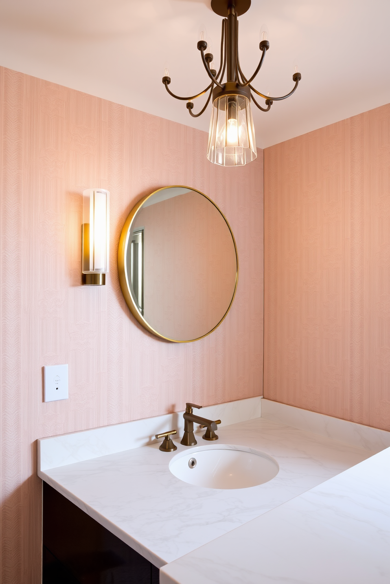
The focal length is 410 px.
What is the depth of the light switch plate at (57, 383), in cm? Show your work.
Edge pixels: (56, 365), (56, 400)
Actual size ≈ 12.4 cm
Apparent size = 400 - 365 = 35 px
Depth = focal length × actual size / apparent size = 410 × 12.4 / 35 = 145.3 cm
